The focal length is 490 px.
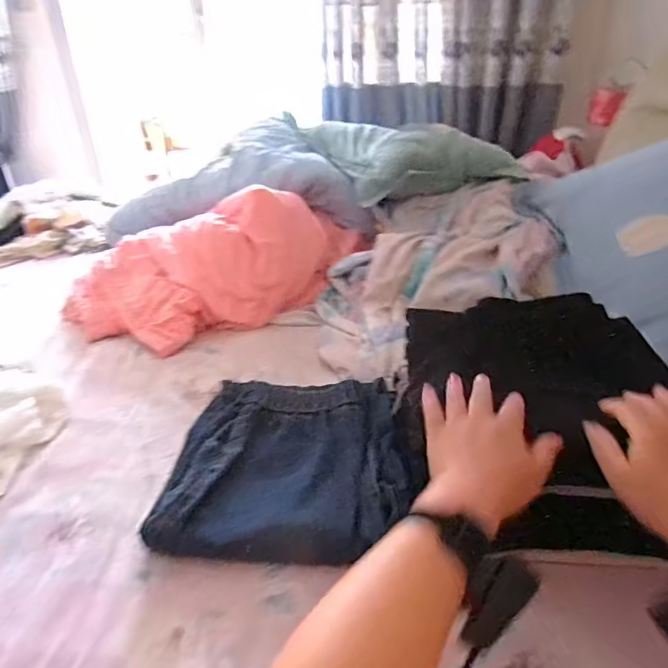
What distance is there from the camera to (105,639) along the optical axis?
0.459 m

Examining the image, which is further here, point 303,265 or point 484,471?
point 303,265

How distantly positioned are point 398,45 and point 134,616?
109.12 inches

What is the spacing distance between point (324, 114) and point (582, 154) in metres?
1.334

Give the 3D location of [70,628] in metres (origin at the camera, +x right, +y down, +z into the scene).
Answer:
(-0.250, 0.280, 0.467)

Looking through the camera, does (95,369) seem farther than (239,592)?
Yes

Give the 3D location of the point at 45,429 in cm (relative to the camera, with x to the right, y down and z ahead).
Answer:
(-40.7, 13.5, 69.3)

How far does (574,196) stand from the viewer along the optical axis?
1244 mm

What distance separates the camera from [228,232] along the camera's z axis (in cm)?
99.6

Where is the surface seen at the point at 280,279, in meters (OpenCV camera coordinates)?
(-0.111, -0.113, 1.025)

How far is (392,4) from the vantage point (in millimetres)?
2463

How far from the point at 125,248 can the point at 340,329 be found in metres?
0.514

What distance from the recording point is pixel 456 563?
0.331m

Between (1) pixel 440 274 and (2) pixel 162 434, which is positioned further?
(1) pixel 440 274

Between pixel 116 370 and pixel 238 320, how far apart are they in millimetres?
239

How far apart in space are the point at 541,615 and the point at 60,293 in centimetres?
115.2

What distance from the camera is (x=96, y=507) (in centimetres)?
59.5

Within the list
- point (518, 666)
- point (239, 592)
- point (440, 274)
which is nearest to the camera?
point (518, 666)

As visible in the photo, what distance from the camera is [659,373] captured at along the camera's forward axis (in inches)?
22.24

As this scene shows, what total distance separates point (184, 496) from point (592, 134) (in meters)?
2.490

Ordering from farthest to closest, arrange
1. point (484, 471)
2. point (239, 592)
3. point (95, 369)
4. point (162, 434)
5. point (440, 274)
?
point (440, 274) → point (95, 369) → point (162, 434) → point (239, 592) → point (484, 471)

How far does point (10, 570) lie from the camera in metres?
0.520

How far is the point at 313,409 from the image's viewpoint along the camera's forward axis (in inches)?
27.43
